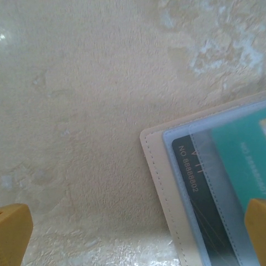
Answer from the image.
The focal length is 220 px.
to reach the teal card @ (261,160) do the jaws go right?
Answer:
Yes.
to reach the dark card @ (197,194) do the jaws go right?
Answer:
Yes.
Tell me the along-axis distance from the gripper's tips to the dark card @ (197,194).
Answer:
Looks like 2.2 cm.
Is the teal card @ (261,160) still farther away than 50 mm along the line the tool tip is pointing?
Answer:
No.
